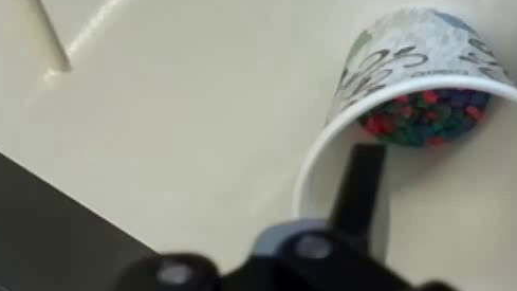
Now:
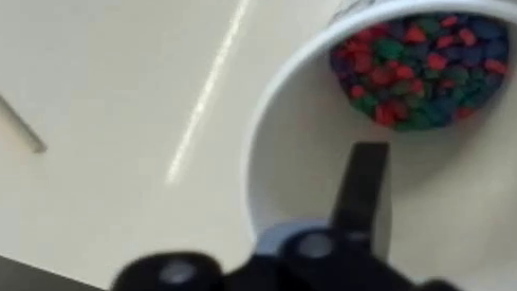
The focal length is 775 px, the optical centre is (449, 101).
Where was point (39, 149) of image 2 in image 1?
[64, 69]
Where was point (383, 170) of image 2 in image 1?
on the gripper
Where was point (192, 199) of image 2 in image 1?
[183, 148]
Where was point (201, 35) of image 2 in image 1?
[240, 17]
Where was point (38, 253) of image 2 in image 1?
[29, 157]
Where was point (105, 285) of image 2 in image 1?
[79, 199]
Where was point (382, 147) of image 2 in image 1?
on the gripper
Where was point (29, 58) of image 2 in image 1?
out of view
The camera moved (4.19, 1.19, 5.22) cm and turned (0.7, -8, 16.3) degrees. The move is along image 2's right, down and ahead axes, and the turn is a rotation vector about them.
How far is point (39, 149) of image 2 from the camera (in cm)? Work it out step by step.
Match in image 1: (64, 69)
Lens distortion: small
Without the rotation = (64, 69) rotated by (-0.7, 8, -16.3) degrees = (197, 168)
Parallax in x = 197 - 39 = 158 px
Pixels from centre = 197 - 449 = -252 px
Depth = (focal length * move right - pixels from centre * move ahead) / parallax = (775 * 4.19 - (-252) * 5.22) / 158 = (3247.25 - (-1315.44)) / 158 = 4562.69 / 158 = 28.9 cm
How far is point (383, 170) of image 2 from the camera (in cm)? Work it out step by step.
Match in image 1: it moves with the camera, so can't triangulate
Depth ≈ 15.1 cm
